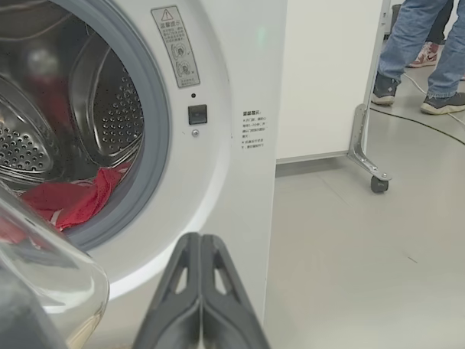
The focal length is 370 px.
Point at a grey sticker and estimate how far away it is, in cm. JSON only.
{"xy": [177, 46], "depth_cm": 36.3}
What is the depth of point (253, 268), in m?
0.532
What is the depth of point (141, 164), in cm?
41.8
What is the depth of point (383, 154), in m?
1.367
